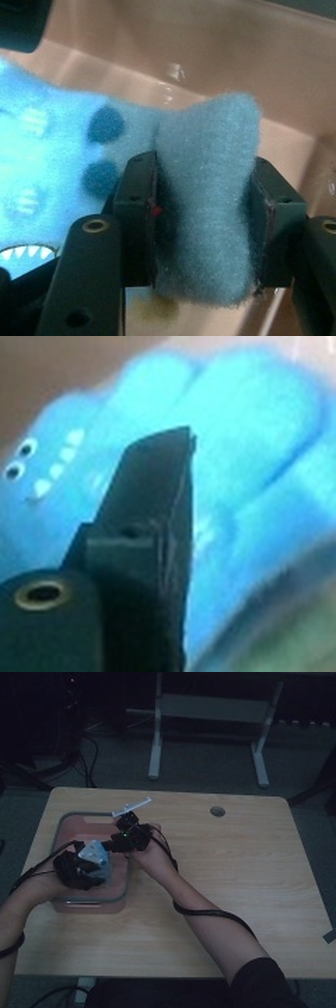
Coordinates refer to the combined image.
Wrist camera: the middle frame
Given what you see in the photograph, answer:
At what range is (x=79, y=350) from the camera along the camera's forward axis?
0.239 m

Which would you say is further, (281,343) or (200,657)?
(281,343)

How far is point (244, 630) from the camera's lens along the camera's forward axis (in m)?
0.141

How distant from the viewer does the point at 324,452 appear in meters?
0.141

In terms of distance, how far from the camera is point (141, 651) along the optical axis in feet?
0.251

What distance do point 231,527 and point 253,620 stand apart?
0.020 m

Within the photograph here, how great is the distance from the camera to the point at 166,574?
78 millimetres

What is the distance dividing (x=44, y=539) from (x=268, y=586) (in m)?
0.053

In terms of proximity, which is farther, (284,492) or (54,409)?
(54,409)

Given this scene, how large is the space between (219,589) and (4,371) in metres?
0.130

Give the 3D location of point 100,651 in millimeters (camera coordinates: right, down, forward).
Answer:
(-6, 13, 64)

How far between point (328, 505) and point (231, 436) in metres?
0.027

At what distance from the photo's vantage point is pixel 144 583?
0.075m

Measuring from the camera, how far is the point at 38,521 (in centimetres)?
16.1

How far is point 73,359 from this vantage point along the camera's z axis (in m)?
0.239

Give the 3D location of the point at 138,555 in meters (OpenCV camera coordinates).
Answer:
(-0.003, 0.005, 0.074)

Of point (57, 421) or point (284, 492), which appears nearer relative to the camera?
point (284, 492)
